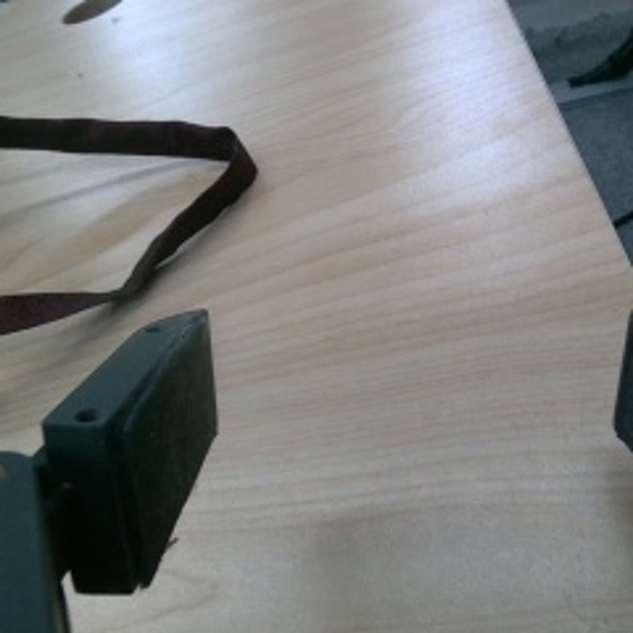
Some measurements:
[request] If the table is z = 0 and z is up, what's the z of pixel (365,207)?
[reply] About 0.0 in
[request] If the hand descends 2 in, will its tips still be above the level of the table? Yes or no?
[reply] No
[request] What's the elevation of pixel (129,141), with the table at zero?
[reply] About 0.6 in
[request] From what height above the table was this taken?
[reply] About 4.5 in
